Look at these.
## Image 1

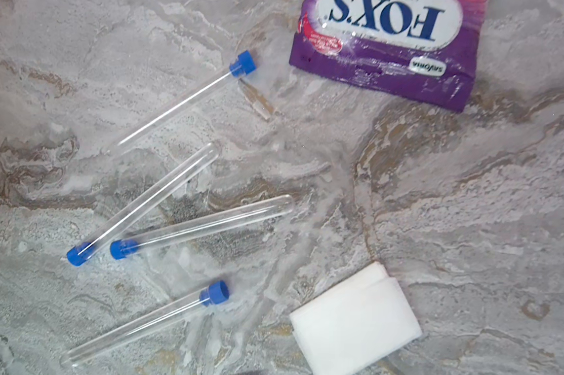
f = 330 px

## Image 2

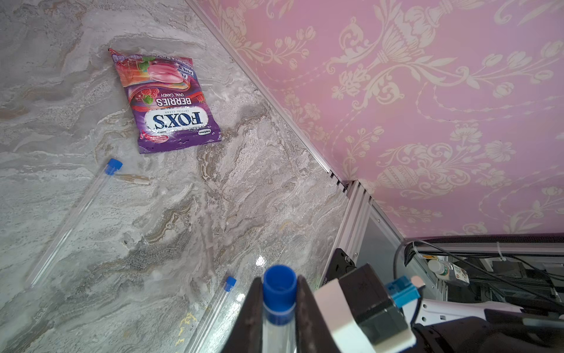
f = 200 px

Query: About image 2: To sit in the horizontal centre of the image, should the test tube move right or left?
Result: right
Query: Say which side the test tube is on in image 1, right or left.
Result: left
